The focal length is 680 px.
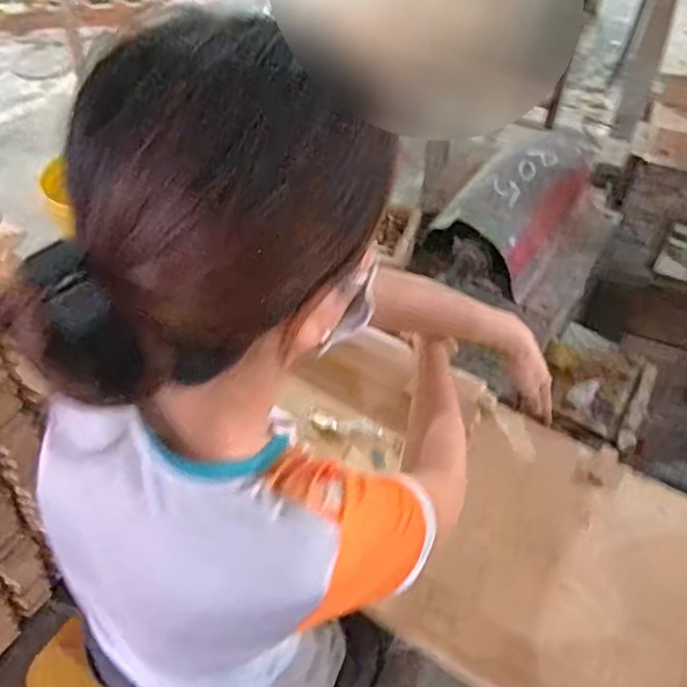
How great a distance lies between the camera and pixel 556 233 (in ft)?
3.80

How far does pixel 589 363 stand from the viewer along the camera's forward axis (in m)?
1.16

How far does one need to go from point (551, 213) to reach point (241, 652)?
894mm

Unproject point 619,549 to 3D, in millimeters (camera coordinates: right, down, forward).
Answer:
(324, 243, 802)

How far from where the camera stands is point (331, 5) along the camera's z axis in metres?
1.78

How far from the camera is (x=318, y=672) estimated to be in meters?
0.80

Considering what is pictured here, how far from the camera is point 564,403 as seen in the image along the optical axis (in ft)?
3.62

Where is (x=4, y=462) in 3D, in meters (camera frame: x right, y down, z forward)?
(-0.549, 0.192, 1.104)

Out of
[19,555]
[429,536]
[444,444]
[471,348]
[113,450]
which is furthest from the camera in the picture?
[19,555]

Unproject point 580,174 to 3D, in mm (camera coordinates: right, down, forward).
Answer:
(418, -299, 1205)

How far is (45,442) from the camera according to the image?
0.59 m

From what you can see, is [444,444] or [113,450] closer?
[113,450]

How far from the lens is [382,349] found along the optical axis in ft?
3.03

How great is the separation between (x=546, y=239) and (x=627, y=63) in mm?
1828

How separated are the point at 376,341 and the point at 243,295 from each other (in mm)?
548

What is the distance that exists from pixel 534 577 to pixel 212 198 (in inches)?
25.15

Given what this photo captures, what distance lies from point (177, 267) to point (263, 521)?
0.619ft

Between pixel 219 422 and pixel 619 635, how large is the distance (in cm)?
53.4

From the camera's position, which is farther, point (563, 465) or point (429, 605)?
point (563, 465)

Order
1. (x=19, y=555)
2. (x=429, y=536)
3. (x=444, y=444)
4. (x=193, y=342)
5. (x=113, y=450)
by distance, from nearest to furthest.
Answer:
(x=193, y=342)
(x=113, y=450)
(x=429, y=536)
(x=444, y=444)
(x=19, y=555)

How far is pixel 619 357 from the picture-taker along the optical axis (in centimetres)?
117.1

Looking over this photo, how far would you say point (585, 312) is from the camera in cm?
144.9

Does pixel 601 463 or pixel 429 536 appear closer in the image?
pixel 429 536
